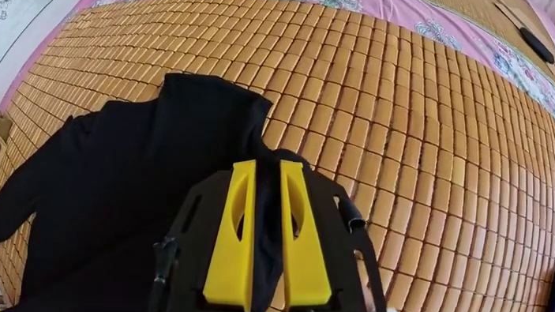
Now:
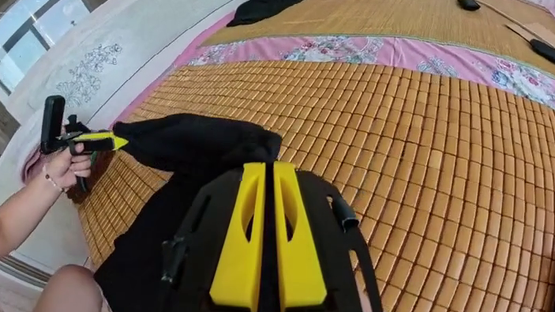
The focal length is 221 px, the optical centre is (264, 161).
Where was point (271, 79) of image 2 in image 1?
[205, 20]
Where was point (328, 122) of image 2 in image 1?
[304, 96]
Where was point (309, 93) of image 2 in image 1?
[267, 44]
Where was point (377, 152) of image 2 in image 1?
[388, 157]
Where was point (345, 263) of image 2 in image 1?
on the gripper
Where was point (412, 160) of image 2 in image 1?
[433, 173]
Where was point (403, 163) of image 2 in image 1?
[423, 176]
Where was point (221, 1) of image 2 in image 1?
out of view
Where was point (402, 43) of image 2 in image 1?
out of view
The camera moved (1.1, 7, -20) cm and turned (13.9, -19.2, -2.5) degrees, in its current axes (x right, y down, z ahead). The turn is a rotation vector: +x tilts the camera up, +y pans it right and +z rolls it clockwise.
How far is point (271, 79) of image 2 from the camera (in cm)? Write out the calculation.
Match in image 1: (205, 20)
Lens distortion: too large to triangulate
Estimated depth ~ 65.7 cm
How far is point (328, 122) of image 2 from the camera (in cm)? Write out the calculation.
Match in image 1: (304, 96)
Lens distortion: small
Corrected for the turn = (304, 96) rotated by (-13.9, 19.2, 2.5) degrees = (387, 151)
Disparity in x = 387 - 328 = 59 px
Pixels from centre = 387 - 264 = 123 px
Depth = (focal length * move right - pixels from centre * move ahead) / disparity = (221 * 1.1 - 123 * (-20)) / 59 = (243.1 - (-2460)) / 59 = 2703.1 / 59 = 45.8 cm
